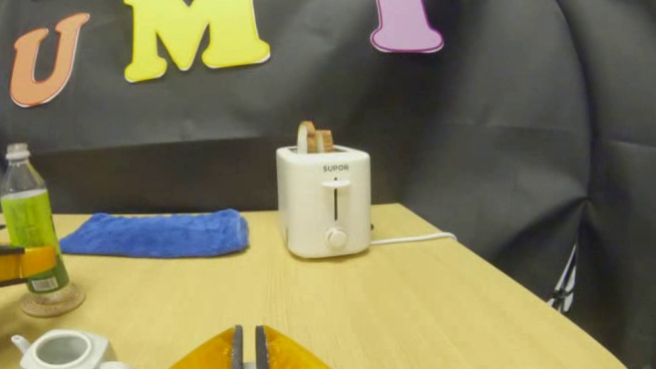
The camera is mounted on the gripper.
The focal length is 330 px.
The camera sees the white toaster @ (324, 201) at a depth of 433 millimeters.
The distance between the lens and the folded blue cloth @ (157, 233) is 484 millimeters.
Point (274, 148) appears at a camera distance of 646 millimeters.
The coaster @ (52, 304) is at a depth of 236 millimeters.
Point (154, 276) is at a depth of 363 millimeters.
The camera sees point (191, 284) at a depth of 354 millimeters.
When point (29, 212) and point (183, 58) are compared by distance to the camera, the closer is point (29, 212).
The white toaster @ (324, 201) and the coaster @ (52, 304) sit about 384 millimeters from each other.
